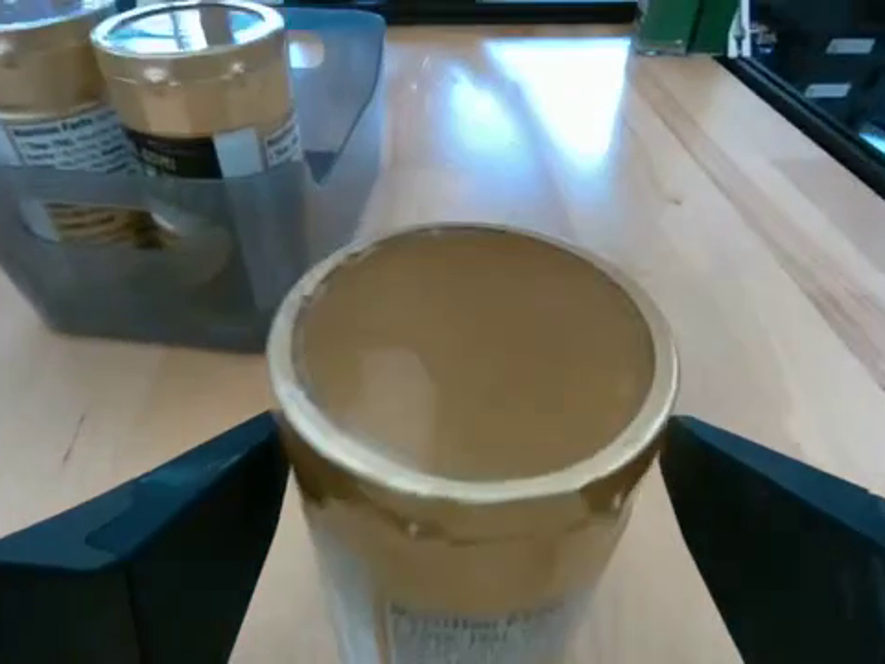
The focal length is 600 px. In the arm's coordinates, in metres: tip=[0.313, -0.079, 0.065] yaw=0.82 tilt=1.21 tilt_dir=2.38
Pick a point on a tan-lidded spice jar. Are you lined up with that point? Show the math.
Tan-lidded spice jar: pixel (472, 388)
Going straight down, the gripper lands at: (458, 630)
Error right in the picture ≈ -0.001 m
Error up in the picture ≈ 0.014 m
Picture right, in the arm's axes = (cos(yaw), sin(yaw)) = (cos(0.82), sin(0.82)) = (0.682, 0.731)
Picture up, in the arm's axes = (-sin(yaw), cos(yaw)) = (-0.731, 0.682)
Move = error right × picture right + error up × picture up = -0.001 × (0.682, 0.731) + 0.014 × (-0.731, 0.682) = (-0.011, 0.009) m
Target = tip + move = (0.313, -0.079) + (-0.011, 0.009) = (0.302, -0.070) m
Length of the move = √((-0.011)² + 0.009²) = 0.014 m
Lined up (within 0.02 m)? 0.014 < 0.02, so yes
